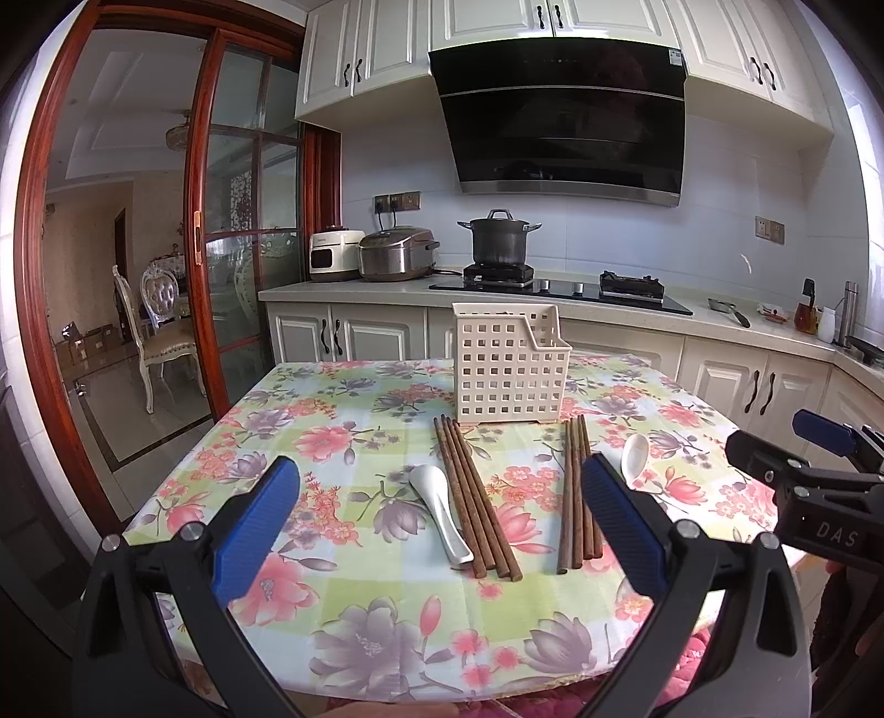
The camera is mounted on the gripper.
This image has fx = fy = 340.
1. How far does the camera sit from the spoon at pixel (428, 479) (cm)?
31.3
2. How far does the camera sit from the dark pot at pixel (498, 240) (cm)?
106.5
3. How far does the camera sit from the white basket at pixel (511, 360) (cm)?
41.0
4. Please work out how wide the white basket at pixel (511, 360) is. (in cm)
14.4
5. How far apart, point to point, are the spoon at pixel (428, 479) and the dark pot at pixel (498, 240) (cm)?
93.5
